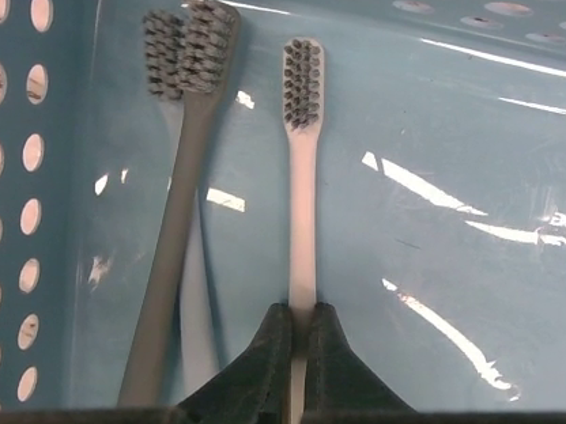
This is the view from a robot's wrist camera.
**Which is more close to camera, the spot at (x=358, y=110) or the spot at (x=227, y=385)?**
the spot at (x=227, y=385)

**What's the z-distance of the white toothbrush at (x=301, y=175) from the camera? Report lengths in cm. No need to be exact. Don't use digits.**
fourteen centimetres

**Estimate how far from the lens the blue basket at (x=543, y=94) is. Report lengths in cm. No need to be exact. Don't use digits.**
thirteen centimetres

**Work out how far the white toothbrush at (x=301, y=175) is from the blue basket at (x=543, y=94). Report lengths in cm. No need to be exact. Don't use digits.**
seven centimetres

